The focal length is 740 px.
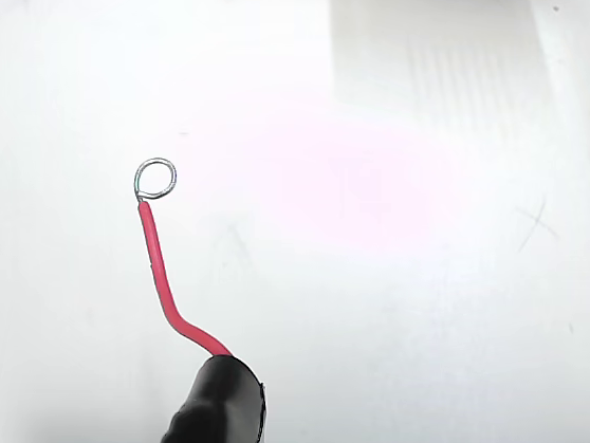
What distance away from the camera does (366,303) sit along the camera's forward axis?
0.799ft

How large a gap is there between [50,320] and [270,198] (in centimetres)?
9.1

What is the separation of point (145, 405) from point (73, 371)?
29 millimetres

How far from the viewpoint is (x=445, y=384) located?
231mm

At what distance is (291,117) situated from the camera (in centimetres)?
27.5

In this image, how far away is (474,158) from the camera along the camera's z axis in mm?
266

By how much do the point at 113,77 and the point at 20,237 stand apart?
7.7 cm

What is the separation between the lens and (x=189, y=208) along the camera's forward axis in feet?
0.853

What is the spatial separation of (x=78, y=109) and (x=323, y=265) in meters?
0.118

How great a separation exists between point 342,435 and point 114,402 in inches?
3.00

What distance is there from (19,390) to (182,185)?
0.097 m

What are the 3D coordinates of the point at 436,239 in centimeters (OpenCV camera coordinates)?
(4.9, 0.6, 25.3)

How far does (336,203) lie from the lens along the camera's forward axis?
259mm

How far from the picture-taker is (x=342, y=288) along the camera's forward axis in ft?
0.807

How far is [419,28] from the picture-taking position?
0.958 feet

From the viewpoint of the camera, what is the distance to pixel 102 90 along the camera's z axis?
0.283 meters

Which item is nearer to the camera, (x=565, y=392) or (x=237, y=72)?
(x=565, y=392)

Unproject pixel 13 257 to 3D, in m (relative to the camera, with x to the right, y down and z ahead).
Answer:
(-0.106, 0.013, 0.254)

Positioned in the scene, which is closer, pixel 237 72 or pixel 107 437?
pixel 107 437

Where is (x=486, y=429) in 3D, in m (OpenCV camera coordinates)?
(0.063, 0.069, 0.223)
